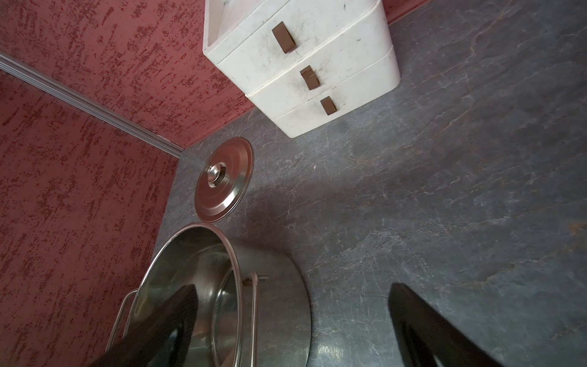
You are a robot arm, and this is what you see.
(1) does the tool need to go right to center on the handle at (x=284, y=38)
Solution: no
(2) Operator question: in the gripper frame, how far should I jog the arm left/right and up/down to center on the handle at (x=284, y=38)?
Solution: left 1.2 centimetres, up 12.6 centimetres
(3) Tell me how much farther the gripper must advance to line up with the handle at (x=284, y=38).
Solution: approximately 30.6 centimetres
